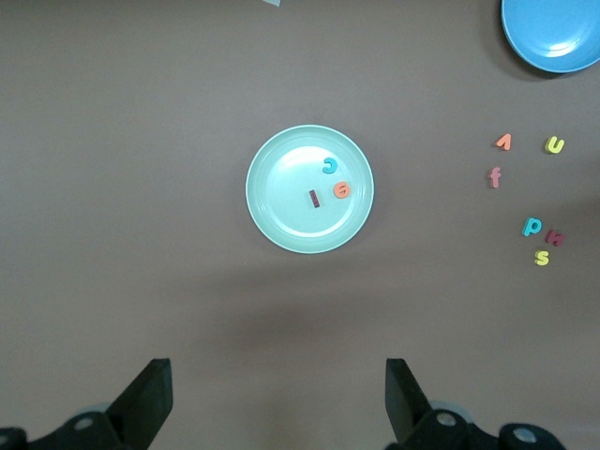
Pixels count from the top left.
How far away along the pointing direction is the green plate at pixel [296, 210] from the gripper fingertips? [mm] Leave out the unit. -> 426
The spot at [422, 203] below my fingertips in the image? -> No
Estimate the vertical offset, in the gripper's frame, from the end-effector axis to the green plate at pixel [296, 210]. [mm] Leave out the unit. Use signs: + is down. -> -55
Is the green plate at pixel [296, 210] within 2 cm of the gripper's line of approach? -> No
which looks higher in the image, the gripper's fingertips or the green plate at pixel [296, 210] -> The green plate at pixel [296, 210]
